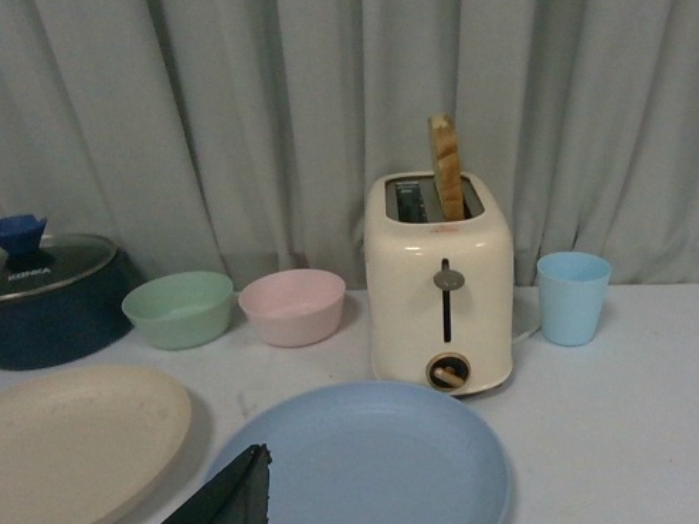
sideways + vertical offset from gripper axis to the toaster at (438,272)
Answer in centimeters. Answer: Shift 0.3 cm to the left and 12.2 cm down.
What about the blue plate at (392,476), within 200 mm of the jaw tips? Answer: no
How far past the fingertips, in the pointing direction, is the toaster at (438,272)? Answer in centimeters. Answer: Looks like 33.4 cm.
